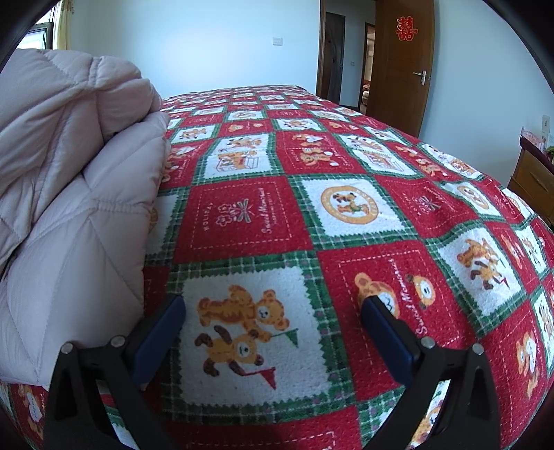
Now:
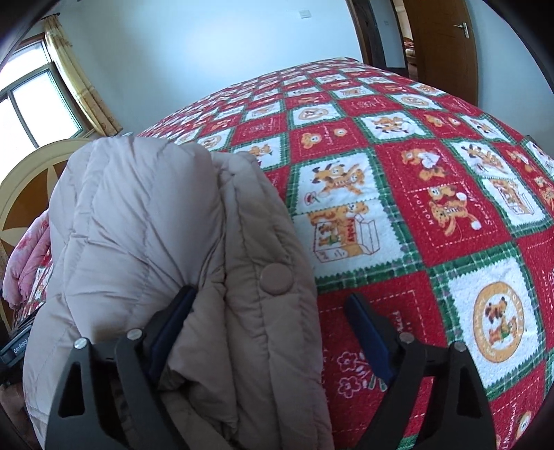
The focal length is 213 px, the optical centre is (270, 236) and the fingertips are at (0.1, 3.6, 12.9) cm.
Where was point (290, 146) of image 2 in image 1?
[220, 130]
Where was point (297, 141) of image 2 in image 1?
[225, 128]
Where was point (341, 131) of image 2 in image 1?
[258, 124]
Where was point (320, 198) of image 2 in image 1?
[228, 150]
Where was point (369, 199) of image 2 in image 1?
[259, 150]
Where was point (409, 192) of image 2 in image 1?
[288, 148]
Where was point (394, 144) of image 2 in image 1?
[291, 131]
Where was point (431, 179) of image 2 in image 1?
[308, 145]
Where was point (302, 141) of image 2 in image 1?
[229, 128]
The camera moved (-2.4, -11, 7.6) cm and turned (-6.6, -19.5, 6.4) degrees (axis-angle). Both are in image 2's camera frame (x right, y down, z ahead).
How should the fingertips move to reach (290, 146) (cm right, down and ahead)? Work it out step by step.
Same point in image 1: (220, 130)
Lens distortion: too large to triangulate
Depth ≈ 25.3 cm
Right of the camera ≈ 2.6 cm
Down from the camera ≈ -11.5 cm
From the fingertips = (right, down, depth) − fingertips = (2.6, -11.5, 25.3) − (0.1, 3.6, 12.9) = (2.5, -15.1, 12.4) cm
Between the fingers? no
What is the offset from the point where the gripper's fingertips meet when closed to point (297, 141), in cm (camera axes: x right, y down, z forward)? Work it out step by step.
Same point in image 1: (225, 128)
Lens distortion: too large to triangulate
Depth ≈ 25.6 cm
Right of the camera ≈ 3.5 cm
Down from the camera ≈ -12.4 cm
From the fingertips = (right, down, depth) − fingertips = (3.5, -12.4, 25.6) − (0.1, 3.6, 12.9) = (3.4, -16.0, 12.7) cm
Between the fingers? no
